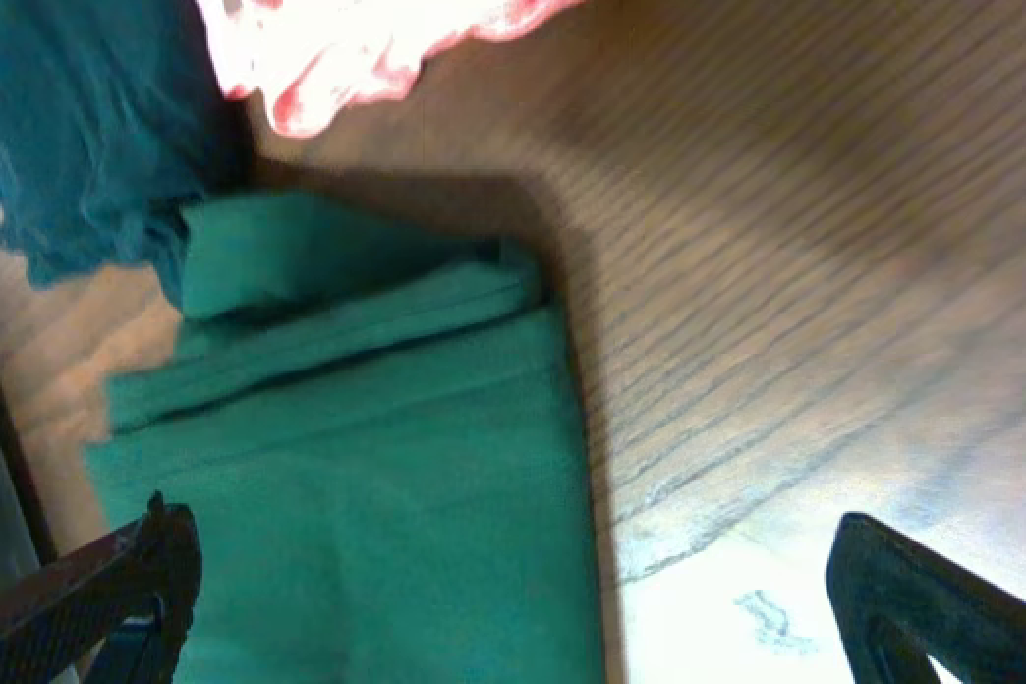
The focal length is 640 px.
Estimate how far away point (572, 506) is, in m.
0.178
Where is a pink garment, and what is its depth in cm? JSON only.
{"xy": [325, 48], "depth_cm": 17.0}
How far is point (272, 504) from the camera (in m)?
0.156
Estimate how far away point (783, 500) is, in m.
0.172
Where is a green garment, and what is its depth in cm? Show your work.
Pixel: (354, 419)
Opposite edges: (114, 439), (582, 439)
Apparent span = 582 - 114 = 468 px
True span ≈ 11.9 cm
Distance = focal length * true span / apparent span = 640 * 11.9 / 468 = 16.3 cm
